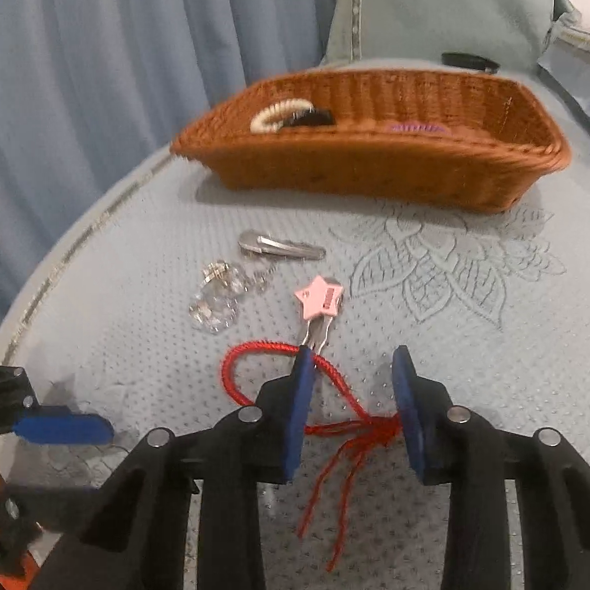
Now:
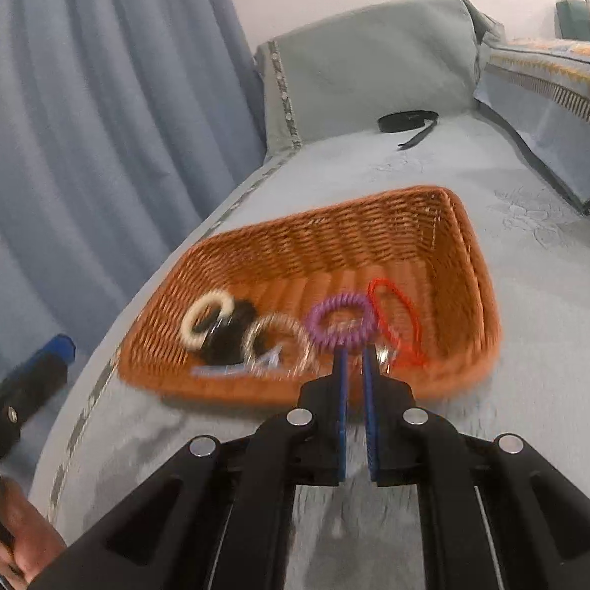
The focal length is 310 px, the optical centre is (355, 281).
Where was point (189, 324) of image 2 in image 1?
[260, 120]
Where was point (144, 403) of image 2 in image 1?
[172, 203]
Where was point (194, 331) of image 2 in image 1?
[266, 123]
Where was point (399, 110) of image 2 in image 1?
[464, 51]
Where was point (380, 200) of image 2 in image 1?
[461, 76]
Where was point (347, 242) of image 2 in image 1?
[422, 101]
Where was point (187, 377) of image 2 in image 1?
[267, 131]
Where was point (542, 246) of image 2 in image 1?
[584, 166]
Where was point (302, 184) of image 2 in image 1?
hidden
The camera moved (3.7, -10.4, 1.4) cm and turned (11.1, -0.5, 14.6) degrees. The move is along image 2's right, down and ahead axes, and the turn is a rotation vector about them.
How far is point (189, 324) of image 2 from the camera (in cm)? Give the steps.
Same point in image 1: (260, 120)
Lens distortion: too large to triangulate
Depth by eye ~ 23.8 cm
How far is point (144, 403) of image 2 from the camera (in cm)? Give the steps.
Same point in image 1: (172, 203)
Lens distortion: too large to triangulate
Depth by eye ~ 24.5 cm
